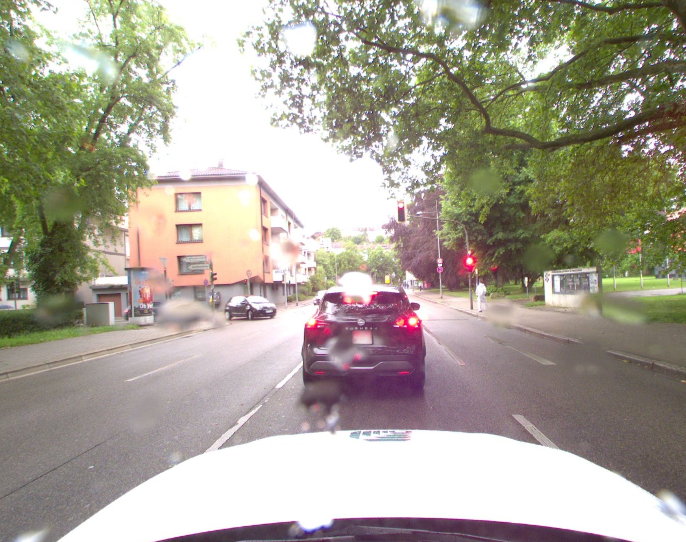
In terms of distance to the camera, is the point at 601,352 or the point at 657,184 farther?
the point at 657,184

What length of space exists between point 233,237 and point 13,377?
26741 mm

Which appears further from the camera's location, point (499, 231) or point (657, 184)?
point (499, 231)

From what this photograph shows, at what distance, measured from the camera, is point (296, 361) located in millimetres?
8032

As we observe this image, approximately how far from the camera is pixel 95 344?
12.9 m

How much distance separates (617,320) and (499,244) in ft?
70.4

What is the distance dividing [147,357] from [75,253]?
1093 centimetres

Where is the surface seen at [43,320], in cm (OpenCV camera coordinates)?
(-1285, 217, 1764)

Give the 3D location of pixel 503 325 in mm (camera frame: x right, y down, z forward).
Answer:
(6316, 2095, 14325)

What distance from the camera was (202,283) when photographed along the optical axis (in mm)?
34993

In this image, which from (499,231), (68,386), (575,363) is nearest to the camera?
(575,363)

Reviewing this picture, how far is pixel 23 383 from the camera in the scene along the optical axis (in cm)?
806

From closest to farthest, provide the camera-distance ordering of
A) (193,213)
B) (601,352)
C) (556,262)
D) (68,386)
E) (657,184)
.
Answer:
1. (68,386)
2. (601,352)
3. (657,184)
4. (556,262)
5. (193,213)

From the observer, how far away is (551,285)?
19103 millimetres

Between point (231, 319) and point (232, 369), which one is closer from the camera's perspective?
point (232, 369)

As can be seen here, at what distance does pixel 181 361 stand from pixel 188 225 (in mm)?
28651

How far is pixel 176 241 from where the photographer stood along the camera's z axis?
35452 millimetres

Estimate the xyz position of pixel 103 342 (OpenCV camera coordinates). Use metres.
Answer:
(-7.85, 2.37, 13.33)

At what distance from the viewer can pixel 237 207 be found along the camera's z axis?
3509 cm

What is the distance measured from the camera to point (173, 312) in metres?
27.6

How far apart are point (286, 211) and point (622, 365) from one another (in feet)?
148

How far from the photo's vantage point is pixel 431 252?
44.4 m

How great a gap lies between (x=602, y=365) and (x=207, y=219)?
33.6 m
